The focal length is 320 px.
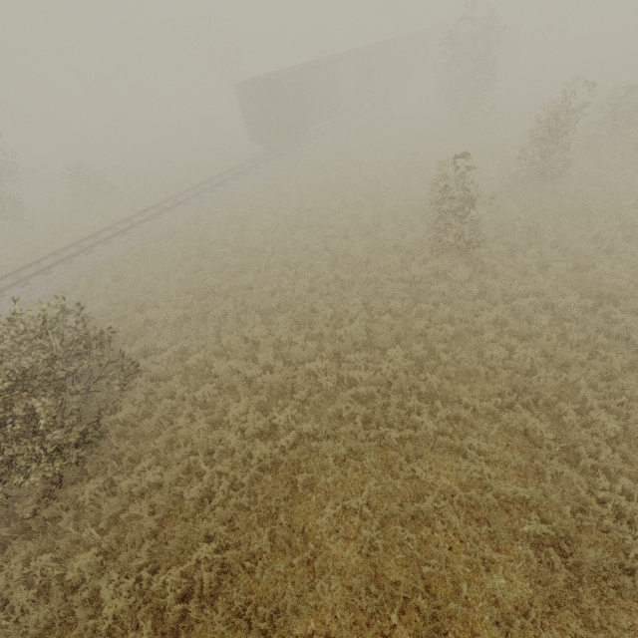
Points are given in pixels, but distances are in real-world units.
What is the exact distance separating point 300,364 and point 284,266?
525 centimetres

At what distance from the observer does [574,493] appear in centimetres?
605

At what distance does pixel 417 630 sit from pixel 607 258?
11.9m

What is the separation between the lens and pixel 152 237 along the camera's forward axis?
17.6 m

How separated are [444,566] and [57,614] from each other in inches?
271

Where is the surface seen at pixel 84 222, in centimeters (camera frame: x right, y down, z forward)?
(-1631, -668, 2216)

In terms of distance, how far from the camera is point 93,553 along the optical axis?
6.31 metres

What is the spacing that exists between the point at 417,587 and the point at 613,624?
2814 millimetres

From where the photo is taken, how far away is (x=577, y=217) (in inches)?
492

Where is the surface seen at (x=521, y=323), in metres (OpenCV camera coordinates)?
(5.60, 0.12, 8.80)

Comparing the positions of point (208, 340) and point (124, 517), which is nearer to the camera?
point (124, 517)

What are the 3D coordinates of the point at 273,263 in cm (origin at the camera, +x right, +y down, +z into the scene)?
(-199, -243, 1399)

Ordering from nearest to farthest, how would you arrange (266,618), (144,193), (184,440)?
(266,618) → (184,440) → (144,193)

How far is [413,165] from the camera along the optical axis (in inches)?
773

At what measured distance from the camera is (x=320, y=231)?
1459cm

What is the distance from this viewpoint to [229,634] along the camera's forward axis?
5.23 m

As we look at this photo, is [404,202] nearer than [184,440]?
No

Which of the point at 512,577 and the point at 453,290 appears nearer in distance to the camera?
the point at 512,577

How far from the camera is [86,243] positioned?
17828 millimetres

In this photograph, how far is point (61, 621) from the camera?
18.4 feet

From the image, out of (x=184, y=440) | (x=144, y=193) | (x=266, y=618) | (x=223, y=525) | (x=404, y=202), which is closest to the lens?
(x=266, y=618)
